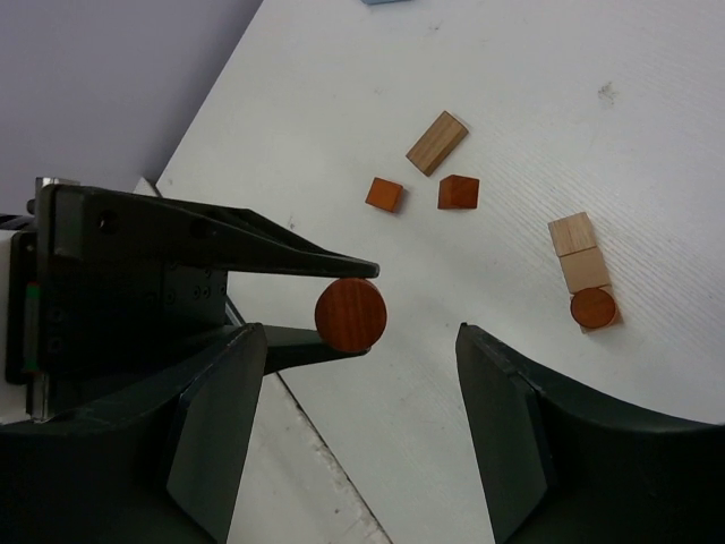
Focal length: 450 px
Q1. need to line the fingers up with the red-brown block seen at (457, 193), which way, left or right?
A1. Right

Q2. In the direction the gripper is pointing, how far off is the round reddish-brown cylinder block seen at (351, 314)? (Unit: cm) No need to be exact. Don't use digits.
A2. Two centimetres

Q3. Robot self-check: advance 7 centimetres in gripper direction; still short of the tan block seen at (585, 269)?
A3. Yep

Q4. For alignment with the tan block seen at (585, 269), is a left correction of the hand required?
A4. Nope

